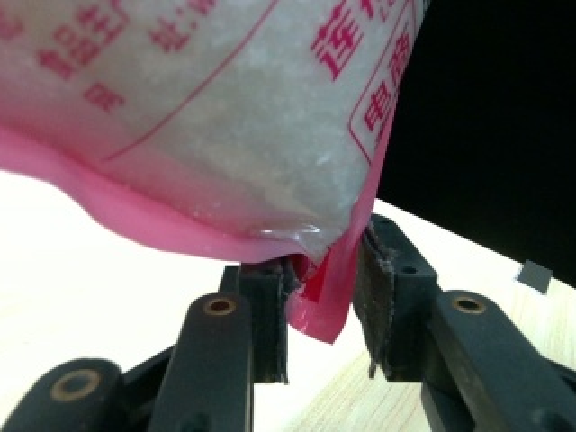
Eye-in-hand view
Where along the depth axis is the point at (11, 346), counting from the camera? Use centimetres. Number only.
Answer: 15.2
Does the point at (495, 267) appear closer to the camera than the point at (263, 294) in this picture? Answer yes or no.
Answer: No.
Distance of the point at (81, 220) from camera < 10 centimetres? Answer yes or no.
Answer: No.
what depth is the point at (69, 233) at
Use centimetres. Number only.
Answer: 22.2
